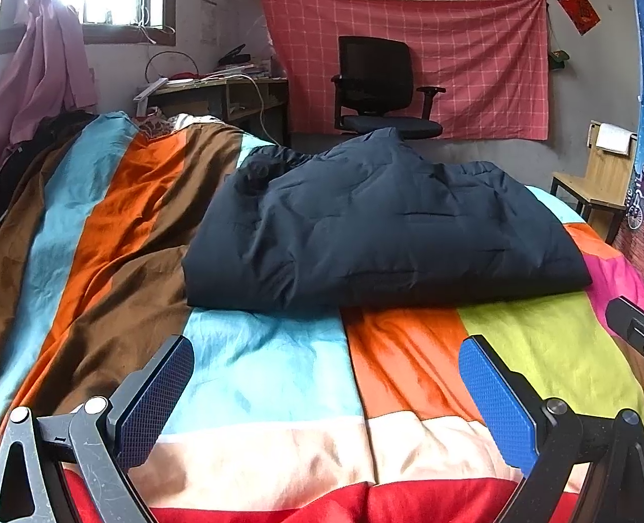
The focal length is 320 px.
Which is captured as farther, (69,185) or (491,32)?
(491,32)

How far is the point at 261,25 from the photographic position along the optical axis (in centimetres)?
154.2

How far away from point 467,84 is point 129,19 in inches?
74.60

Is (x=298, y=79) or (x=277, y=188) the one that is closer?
(x=277, y=188)

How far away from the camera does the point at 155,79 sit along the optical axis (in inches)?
38.43

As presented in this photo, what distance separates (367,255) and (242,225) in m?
0.146

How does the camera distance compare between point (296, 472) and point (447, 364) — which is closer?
point (296, 472)

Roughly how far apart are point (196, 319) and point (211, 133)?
54.4cm

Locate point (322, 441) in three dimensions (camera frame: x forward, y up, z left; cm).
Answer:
(22.2, -14.4, 0.0)

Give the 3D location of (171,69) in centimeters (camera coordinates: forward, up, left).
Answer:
(106.4, 82.8, 66.0)

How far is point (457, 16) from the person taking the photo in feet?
4.489

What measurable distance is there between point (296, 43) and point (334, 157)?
1.665m

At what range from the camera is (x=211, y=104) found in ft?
2.954

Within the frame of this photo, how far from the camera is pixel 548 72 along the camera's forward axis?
1432 millimetres

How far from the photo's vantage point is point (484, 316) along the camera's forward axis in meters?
0.324

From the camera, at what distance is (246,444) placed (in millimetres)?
216

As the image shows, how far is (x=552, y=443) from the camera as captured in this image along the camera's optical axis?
0.048m
